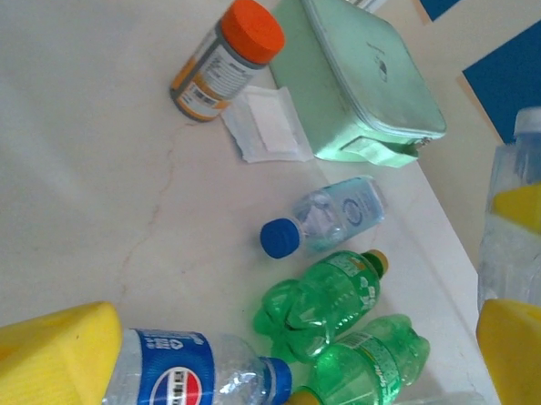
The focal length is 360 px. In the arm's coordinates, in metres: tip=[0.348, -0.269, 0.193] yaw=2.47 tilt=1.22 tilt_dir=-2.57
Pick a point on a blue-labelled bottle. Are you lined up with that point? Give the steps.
Blue-labelled bottle: pixel (341, 209)
Spot straight below the gripper: (130, 378)
Offset right in the picture ≈ 0.155 m
Offset up in the picture ≈ 0.157 m
Picture right, in the arm's axes = (cos(yaw), sin(yaw)) = (cos(2.47), sin(2.47)) = (-0.783, 0.622)
Picture up, in the arm's axes = (-sin(yaw), cos(yaw)) = (-0.622, -0.783)
Move = offset right × picture right + offset up × picture up = 0.155 × (-0.783, 0.622) + 0.157 × (-0.622, -0.783) = (-0.219, -0.027) m
Target = tip + move = (0.348, -0.269) + (-0.219, -0.027) = (0.129, -0.296) m
Length of the move = √((-0.219)² + (-0.027)²) = 0.221 m
Lined up (within 0.02 m)? 0.221 ≥ 0.02, so no
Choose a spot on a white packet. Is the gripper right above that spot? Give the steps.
White packet: pixel (261, 120)
Spot straight below the gripper: (130, 378)
Offset right in the picture ≈ 0.089 m
Offset up in the picture ≈ 0.272 m
Picture right, in the arm's axes = (cos(yaw), sin(yaw)) = (cos(2.47), sin(2.47)) = (-0.783, 0.622)
Picture up, in the arm's axes = (-sin(yaw), cos(yaw)) = (-0.622, -0.783)
Move = offset right × picture right + offset up × picture up = 0.089 × (-0.783, 0.622) + 0.272 × (-0.622, -0.783) = (-0.239, -0.158) m
Target = tip + move = (0.348, -0.269) + (-0.239, -0.158) = (0.109, -0.427) m
Length of the move = √((-0.239)² + (-0.158)²) = 0.287 m
Lined up (within 0.02 m)? 0.287 ≥ 0.02, so no
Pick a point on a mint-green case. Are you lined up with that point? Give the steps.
Mint-green case: pixel (365, 104)
Spot straight below the gripper: (130, 378)
Offset right in the picture ≈ 0.167 m
Offset up in the picture ≈ 0.281 m
Picture right, in the arm's axes = (cos(yaw), sin(yaw)) = (cos(2.47), sin(2.47)) = (-0.783, 0.622)
Picture up, in the arm's axes = (-sin(yaw), cos(yaw)) = (-0.622, -0.783)
Move = offset right × picture right + offset up × picture up = 0.167 × (-0.783, 0.622) + 0.281 × (-0.622, -0.783) = (-0.306, -0.116) m
Target = tip + move = (0.348, -0.269) + (-0.306, -0.116) = (0.042, -0.385) m
Length of the move = √((-0.306)² + (-0.116)²) = 0.327 m
Lined up (within 0.02 m)? 0.327 ≥ 0.02, so no
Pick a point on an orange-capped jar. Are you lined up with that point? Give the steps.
Orange-capped jar: pixel (246, 38)
Spot straight below the gripper: (130, 378)
Offset right in the picture ≈ 0.006 m
Offset up in the picture ≈ 0.222 m
Picture right, in the arm's axes = (cos(yaw), sin(yaw)) = (cos(2.47), sin(2.47)) = (-0.783, 0.622)
Picture up, in the arm's axes = (-sin(yaw), cos(yaw)) = (-0.622, -0.783)
Move = offset right × picture right + offset up × picture up = 0.006 × (-0.783, 0.622) + 0.222 × (-0.622, -0.783) = (-0.143, -0.170) m
Target = tip + move = (0.348, -0.269) + (-0.143, -0.170) = (0.205, -0.439) m
Length of the move = √((-0.143)² + (-0.170)²) = 0.222 m
Lined up (within 0.02 m)? 0.222 ≥ 0.02, so no
